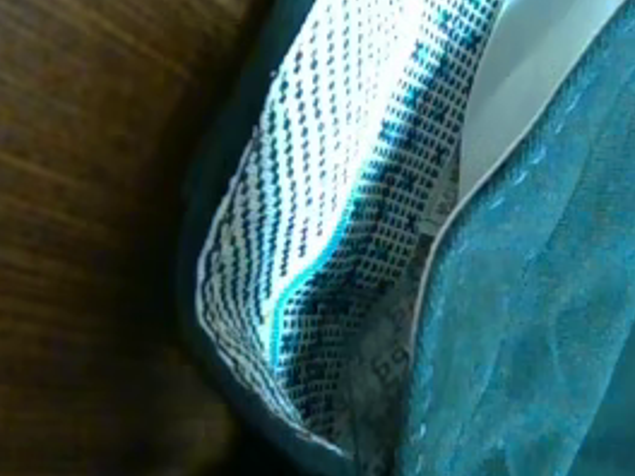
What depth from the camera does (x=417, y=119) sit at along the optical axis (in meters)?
0.108

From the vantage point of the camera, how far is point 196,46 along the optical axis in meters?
0.087

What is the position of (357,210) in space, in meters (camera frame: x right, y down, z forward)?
(0.006, -0.004, 0.106)

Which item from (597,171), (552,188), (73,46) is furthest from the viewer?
(597,171)

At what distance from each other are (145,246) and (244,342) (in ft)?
0.056

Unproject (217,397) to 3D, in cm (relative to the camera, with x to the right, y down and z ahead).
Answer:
(-1.4, 2.3, 11.4)

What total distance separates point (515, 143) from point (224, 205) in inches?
1.90

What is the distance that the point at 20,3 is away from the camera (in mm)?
72

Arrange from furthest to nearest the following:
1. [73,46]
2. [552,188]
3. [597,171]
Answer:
1. [597,171]
2. [552,188]
3. [73,46]

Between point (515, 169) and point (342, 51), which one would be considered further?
point (515, 169)

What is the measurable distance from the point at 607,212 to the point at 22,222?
119mm

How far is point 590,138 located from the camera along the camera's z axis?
0.137m

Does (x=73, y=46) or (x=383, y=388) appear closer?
(x=73, y=46)

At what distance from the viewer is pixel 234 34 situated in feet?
0.295

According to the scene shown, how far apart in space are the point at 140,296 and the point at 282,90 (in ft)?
0.098

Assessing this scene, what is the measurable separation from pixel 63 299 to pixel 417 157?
0.051 metres

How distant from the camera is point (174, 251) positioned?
0.318 feet

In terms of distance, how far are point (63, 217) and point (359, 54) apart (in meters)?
0.039

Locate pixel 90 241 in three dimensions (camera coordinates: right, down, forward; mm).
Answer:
(-24, 0, 87)

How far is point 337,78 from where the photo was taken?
9.4 cm

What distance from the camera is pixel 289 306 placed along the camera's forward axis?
0.340ft

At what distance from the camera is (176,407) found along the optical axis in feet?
0.355
